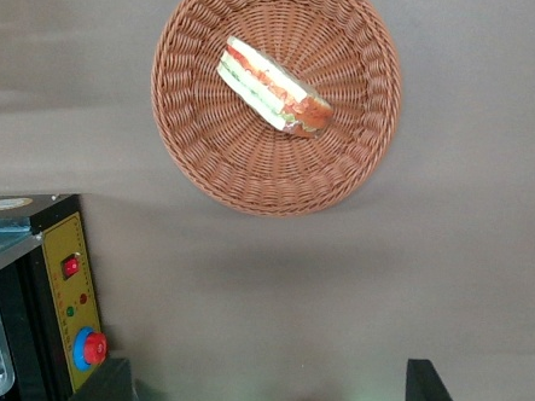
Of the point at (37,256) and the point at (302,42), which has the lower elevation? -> It's the point at (302,42).
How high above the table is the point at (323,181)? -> Its height is 1.2 inches.
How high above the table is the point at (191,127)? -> It's 0.9 inches up.
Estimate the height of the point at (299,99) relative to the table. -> Its height is 5.0 inches.
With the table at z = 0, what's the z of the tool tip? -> The drop is 18.8 inches.
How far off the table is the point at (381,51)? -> Its height is 2.1 inches.
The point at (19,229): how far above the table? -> Its height is 4.9 inches.
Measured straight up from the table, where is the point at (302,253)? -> It's 0.0 inches up.
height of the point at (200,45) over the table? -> Its height is 0.7 inches.
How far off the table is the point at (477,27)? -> It's 0.0 inches up.
